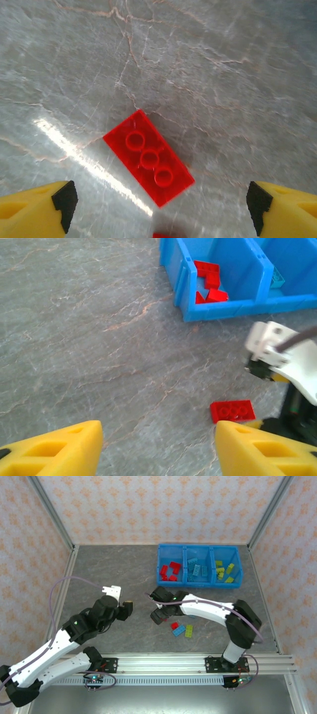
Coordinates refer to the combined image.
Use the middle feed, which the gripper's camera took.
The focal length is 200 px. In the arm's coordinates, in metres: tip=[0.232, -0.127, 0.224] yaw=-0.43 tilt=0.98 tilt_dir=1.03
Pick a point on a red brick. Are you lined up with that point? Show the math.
Red brick: at (232, 411)
Where the gripper would land if it went straight down: (136, 455)
Error right in the image ~ 0.149 m
Error up in the image ~ 0.063 m
Image right, in the arm's axes = (cos(yaw), sin(yaw)) = (cos(-0.43), sin(-0.43)) = (0.909, -0.417)
Image up, in the arm's axes = (-sin(yaw), cos(yaw)) = (0.417, 0.909)
Move = error right * image right + error up * image up = 0.149 * (0.909, -0.417) + 0.063 * (0.417, 0.909) = (0.162, -0.005) m
Target = tip + move = (0.232, -0.127) + (0.162, -0.005) = (0.394, -0.132) m
Length of the move = sqrt(0.162**2 + (-0.005)**2) = 0.162 m
Lined up (within 0.02 m)? 0.162 >= 0.02, so no
